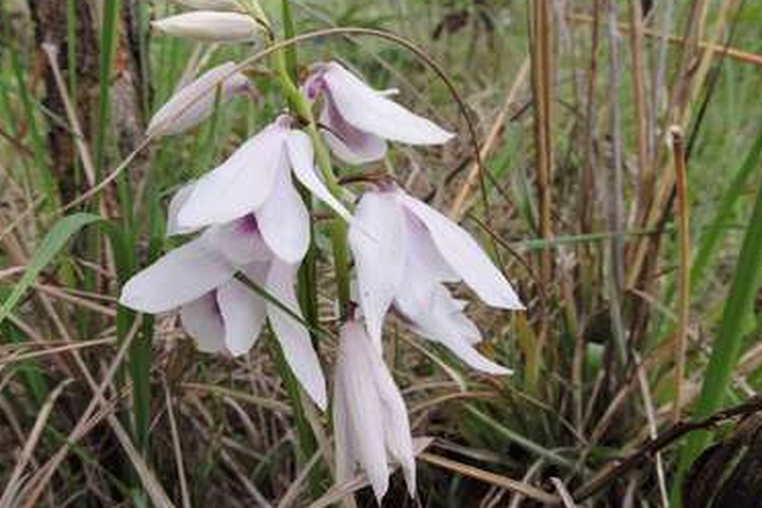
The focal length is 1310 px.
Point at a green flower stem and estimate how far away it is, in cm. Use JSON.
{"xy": [328, 179], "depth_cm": 35.0}
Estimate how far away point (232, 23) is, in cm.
35.2
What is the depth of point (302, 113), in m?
0.353
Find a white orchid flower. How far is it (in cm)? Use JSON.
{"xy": [230, 298], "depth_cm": 36.1}
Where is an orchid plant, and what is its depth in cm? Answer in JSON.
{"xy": [281, 226], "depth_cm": 33.4}
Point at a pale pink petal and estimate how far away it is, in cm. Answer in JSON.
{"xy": [361, 404], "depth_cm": 35.0}
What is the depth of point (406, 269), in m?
0.350
